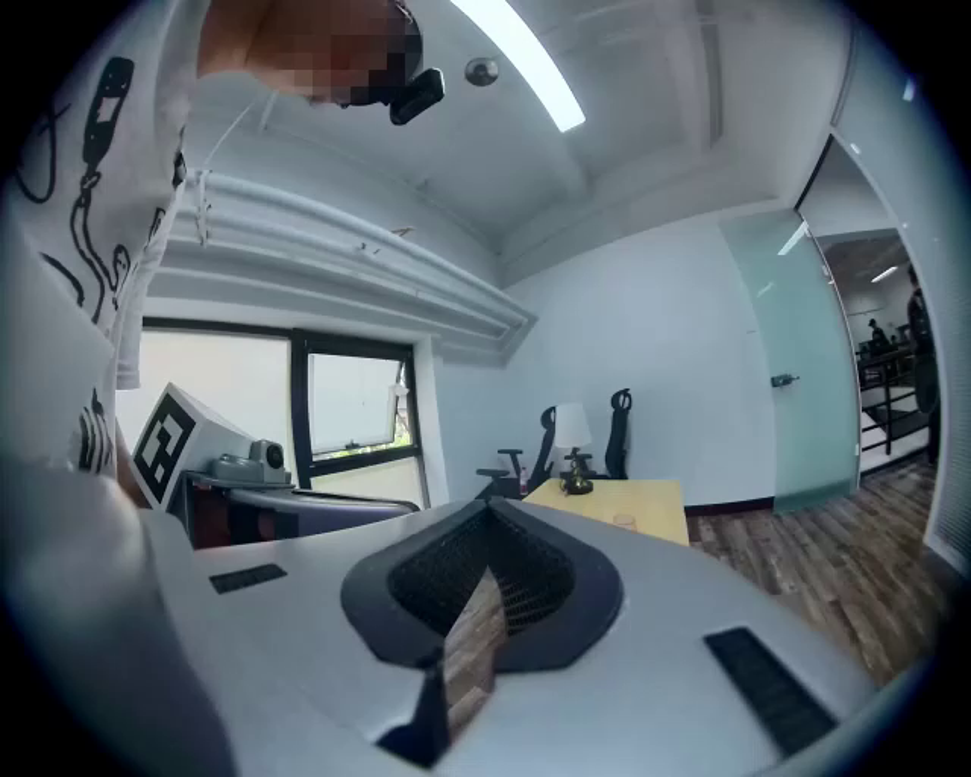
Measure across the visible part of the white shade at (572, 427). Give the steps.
Real span ≈ 17.9 cm
Opposite edges: (572, 402), (572, 446)
Span in the image = 446 − 402 = 44 px
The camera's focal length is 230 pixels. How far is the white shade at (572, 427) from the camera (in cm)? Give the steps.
Distance = focal length × real span ÷ span in the image = 230 × 17.9 ÷ 44 = 93.6 cm
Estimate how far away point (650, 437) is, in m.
1.60
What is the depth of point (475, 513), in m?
0.10
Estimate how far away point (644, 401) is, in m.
1.64
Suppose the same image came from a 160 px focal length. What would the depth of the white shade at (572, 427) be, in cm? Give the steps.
Distance = focal length × real span ÷ span in the image = 160 × 17.9 ÷ 44 = 65.1 cm
